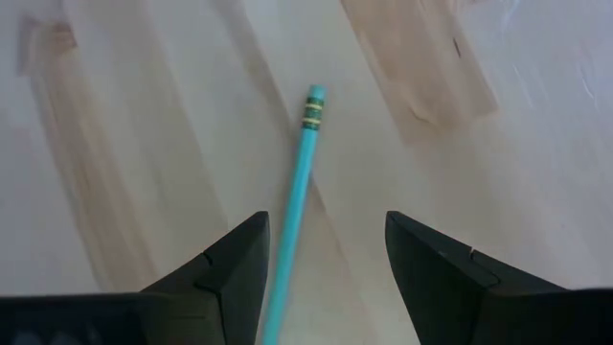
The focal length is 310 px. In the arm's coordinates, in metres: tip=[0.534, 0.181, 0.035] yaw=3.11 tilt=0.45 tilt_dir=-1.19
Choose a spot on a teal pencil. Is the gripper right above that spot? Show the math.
Teal pencil: at (295, 205)
Where the gripper would land: (342, 213)
Error right in the image ≈ -0.021 m
Error up in the image ≈ 0.003 m
Image right, in the arm's axes = (cos(yaw), sin(yaw)) = (cos(3.11), sin(3.11)) = (-1.000, 0.032)
Image up, in the arm's axes = (-sin(yaw), cos(yaw)) = (-0.032, -1.000)
Move = error right · image right + error up · image up = -0.021 · (-1.000, 0.032) + 0.003 · (-0.032, -1.000) = (0.021, -0.004) m
Target = tip + move = (0.534, 0.181) + (0.021, -0.004) = (0.555, 0.177) m
Length of the move = √(0.021² + (-0.004)²) = 0.021 m
Lined up (within 0.02 m)? 0.021 ≥ 0.02, so no
